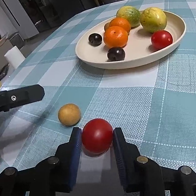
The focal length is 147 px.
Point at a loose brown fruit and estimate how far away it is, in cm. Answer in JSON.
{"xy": [69, 114], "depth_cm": 15.9}
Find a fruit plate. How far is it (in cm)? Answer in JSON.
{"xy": [137, 62], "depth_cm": 17.0}
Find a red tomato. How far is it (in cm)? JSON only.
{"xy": [97, 135], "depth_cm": 11.8}
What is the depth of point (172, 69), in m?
0.168
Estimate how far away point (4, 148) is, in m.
0.195
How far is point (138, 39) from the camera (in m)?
0.237
